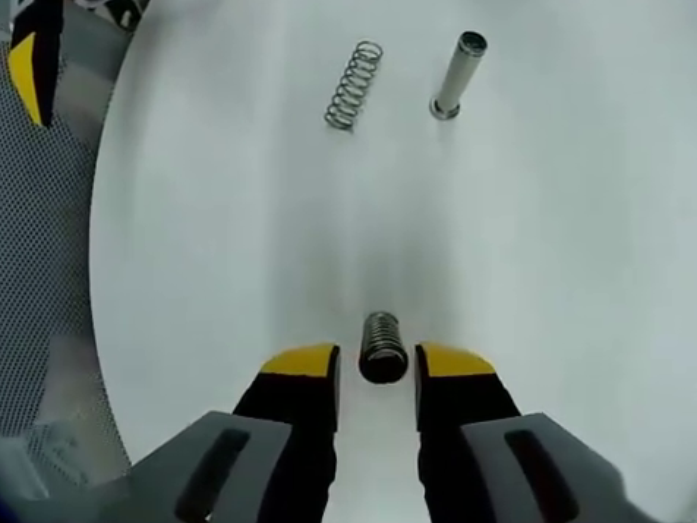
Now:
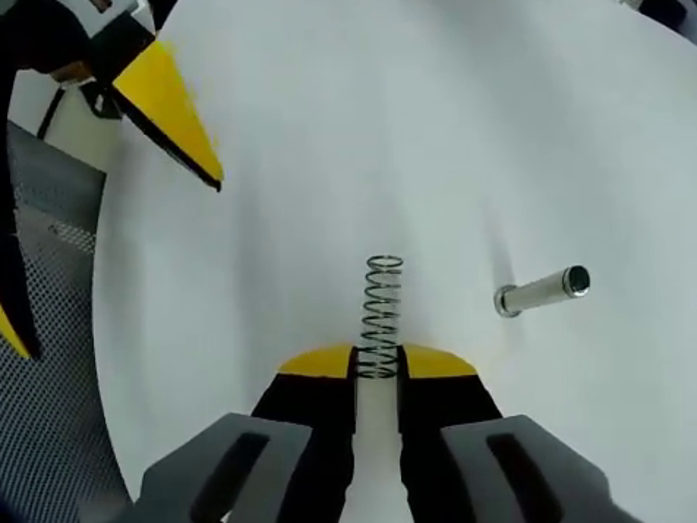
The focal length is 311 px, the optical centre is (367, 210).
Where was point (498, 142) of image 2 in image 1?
[469, 2]
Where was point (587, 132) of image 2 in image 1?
[565, 17]
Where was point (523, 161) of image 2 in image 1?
[490, 18]
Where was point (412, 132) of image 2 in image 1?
out of view
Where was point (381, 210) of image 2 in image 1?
[355, 31]
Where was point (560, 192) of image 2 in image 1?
[524, 46]
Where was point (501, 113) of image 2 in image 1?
out of view
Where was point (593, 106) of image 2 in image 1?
[578, 3]
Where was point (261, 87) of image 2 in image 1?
out of view
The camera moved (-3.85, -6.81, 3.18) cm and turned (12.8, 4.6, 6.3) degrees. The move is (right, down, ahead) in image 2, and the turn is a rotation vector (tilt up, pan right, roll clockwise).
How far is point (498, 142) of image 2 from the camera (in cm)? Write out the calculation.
Same point in image 1: (469, 2)
Lens distortion: too large to triangulate
Depth ~ 17.6 cm
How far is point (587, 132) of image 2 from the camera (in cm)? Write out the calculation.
Same point in image 1: (565, 17)
Lens distortion: too large to triangulate
Depth ~ 18.6 cm
